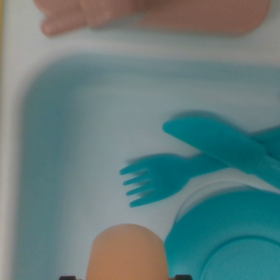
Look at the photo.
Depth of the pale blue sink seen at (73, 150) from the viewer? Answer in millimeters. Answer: 236
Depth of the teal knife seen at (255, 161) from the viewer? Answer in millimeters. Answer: 233
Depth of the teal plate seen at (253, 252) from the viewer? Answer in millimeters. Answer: 230
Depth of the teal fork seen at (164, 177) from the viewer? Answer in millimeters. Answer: 237
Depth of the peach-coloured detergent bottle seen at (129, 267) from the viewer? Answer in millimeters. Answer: 151
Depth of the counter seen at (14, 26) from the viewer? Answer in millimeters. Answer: 172
